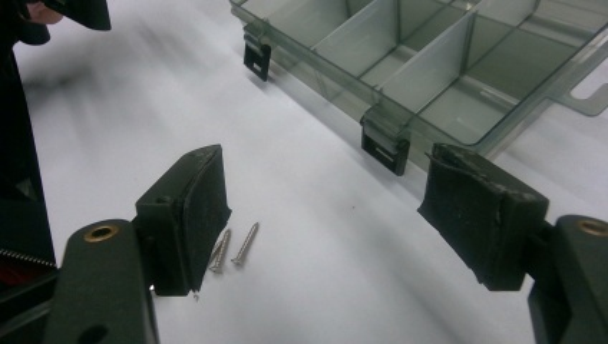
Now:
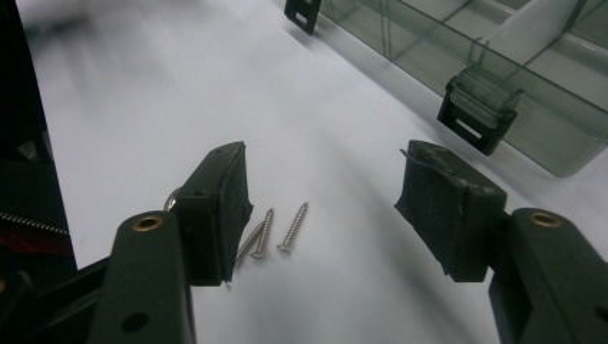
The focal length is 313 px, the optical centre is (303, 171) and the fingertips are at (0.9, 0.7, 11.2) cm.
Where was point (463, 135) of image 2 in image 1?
[381, 160]
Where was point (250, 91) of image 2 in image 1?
[215, 129]
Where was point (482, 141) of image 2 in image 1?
[393, 164]
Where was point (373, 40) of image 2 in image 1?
[315, 84]
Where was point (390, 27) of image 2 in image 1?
[322, 77]
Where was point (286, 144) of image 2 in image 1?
[243, 173]
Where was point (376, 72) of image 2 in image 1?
[318, 110]
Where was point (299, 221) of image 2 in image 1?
[251, 238]
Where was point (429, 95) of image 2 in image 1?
[358, 128]
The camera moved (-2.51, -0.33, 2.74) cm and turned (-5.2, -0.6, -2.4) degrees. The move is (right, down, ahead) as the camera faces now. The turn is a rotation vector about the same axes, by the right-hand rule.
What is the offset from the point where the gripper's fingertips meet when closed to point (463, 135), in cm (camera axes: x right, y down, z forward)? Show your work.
In image 1: (381, 160)
Lens distortion: small
Without the rotation = (381, 160) rotated by (5.2, 0.6, 2.4) degrees = (386, 135)
Disparity in x = 386 - 463 = -77 px
Pixels from centre = 386 - 303 = 83 px
Depth = (focal length · move right - pixels from centre · move ahead) / disparity = (313 · (-2.51) - 83 · 2.74) / (-77) = (-785.63 - 227.42) / (-77) = -1013.05 / (-77) = 13.2 cm
Right of the camera = (x - centre x) · depth / focal length = (463 - 303) · 13.2 / 313 = 6.7 cm
Down from the camera = (y - centre y) · depth / focal length = (135 - 171) · 13.2 / 313 = -1.5 cm
Offset = (right, down, depth) - fingertips = (6.7, -1.5, 13.2) - (0.9, 0.7, 11.2) = (5.8, -2.2, 2.0) cm
Between the fingers? no
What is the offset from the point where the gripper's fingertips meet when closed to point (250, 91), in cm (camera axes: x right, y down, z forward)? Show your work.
In image 1: (215, 129)
Lens distortion: small
Without the rotation = (215, 129) rotated by (5.2, 0.6, 2.4) degrees = (220, 96)
Disparity in x = 220 - 250 = -30 px
Pixels from centre = 220 - 303 = -83 px
Depth = (focal length · move right - pixels from centre · move ahead) / disparity = (313 · (-2.51) - (-83) · 2.74) / (-30) = (-785.63 - (-227.42)) / (-30) = -558.21 / (-30) = 18.6 cm
Right of the camera = (x - centre x) · depth / focal length = (250 - 303) · 18.6 / 313 = -3.1 cm
Down from the camera = (y - centre y) · depth / focal length = (91 - 171) · 18.6 / 313 = -4.8 cm
Offset = (right, down, depth) - fingertips = (-3.1, -4.8, 18.6) - (0.9, 0.7, 11.2) = (-4.0, -5.5, 7.4) cm
Between the fingers? no
